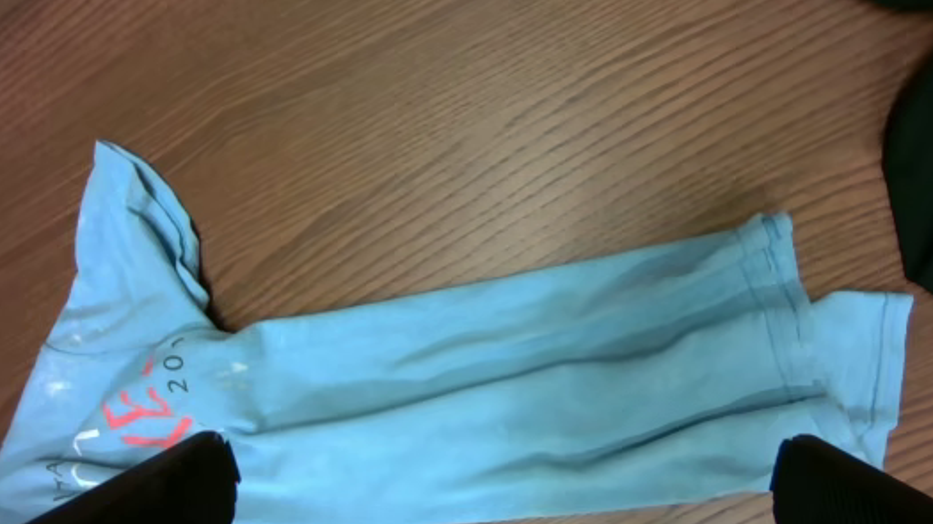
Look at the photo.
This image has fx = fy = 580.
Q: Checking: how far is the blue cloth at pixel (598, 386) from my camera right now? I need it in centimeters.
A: About 39.2 cm.
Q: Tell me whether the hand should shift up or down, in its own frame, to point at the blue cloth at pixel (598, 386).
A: Down.
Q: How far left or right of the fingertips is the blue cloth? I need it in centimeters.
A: Right 6.3 cm.
